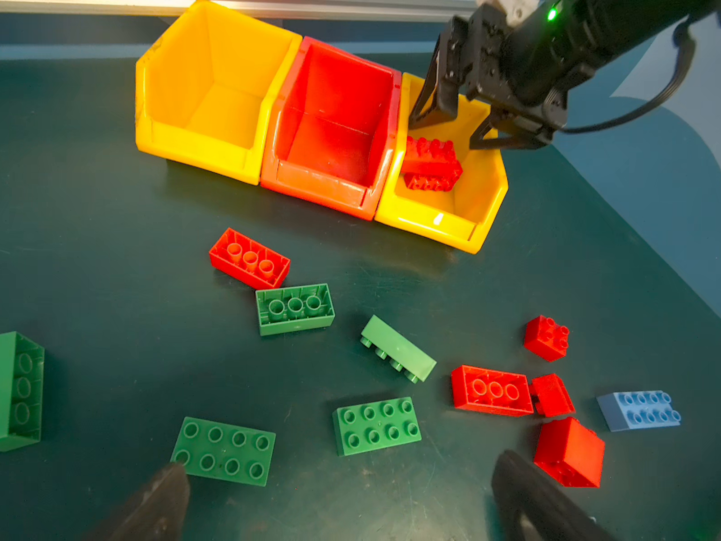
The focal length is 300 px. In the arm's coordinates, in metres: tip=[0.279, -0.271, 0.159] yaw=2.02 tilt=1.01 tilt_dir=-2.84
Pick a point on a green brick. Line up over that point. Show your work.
Green brick: pixel (221, 451)
Where the gripper would land: (284, 482)
Offset right in the image ≈ -0.044 m
Offset up in the image ≈ 0.017 m
Image right, in the arm's axes = (cos(yaw), sin(yaw)) = (cos(2.02), sin(2.02)) = (-0.434, 0.901)
Image up, in the arm's axes = (-sin(yaw), cos(yaw)) = (-0.901, -0.434)
Move = offset right × image right + offset up × image up = -0.044 × (-0.434, 0.901) + 0.017 × (-0.901, -0.434) = (0.004, -0.047) m
New position = tip + move = (0.279, -0.271) + (0.004, -0.047) = (0.283, -0.318) m
Length of the move = √(0.004² + (-0.047)²) = 0.047 m
Lined up already (within 0.02 m)? 0.047 ≥ 0.02, so no
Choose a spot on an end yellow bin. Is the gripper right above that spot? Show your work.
End yellow bin: pixel (212, 70)
Where the gripper would land: (284, 482)
Offset right in the image ≈ -0.120 m
Offset up in the image ≈ 0.408 m
Image right, in the arm's axes = (cos(yaw), sin(yaw)) = (cos(2.02), sin(2.02)) = (-0.434, 0.901)
Image up, in the arm's axes = (-sin(yaw), cos(yaw)) = (-0.901, -0.434)
Move = offset right × image right + offset up × image up = -0.120 × (-0.434, 0.901) + 0.408 × (-0.901, -0.434) = (-0.316, -0.285) m
New position = tip + move = (0.279, -0.271) + (-0.316, -0.285) = (-0.037, -0.556) m
Length of the move = √((-0.316)² + (-0.285)²) = 0.426 m
Lined up (within 0.02 m)? 0.426 ≥ 0.02, so no
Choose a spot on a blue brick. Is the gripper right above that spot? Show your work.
Blue brick: pixel (633, 410)
Where the gripper would land: (284, 482)
Offset right in the image ≈ 0.336 m
Offset up in the image ≈ 0.054 m
Image right, in the arm's axes = (cos(yaw), sin(yaw)) = (cos(2.02), sin(2.02)) = (-0.434, 0.901)
Image up, in the arm's axes = (-sin(yaw), cos(yaw)) = (-0.901, -0.434)
Move = offset right × image right + offset up × image up = 0.336 × (-0.434, 0.901) + 0.054 × (-0.901, -0.434) = (-0.194, 0.279) m
New position = tip + move = (0.279, -0.271) + (-0.194, 0.279) = (0.085, 0.008) m
Length of the move = √((-0.194)² + 0.279²) = 0.340 m
Lined up (within 0.02 m)? 0.340 ≥ 0.02, so no
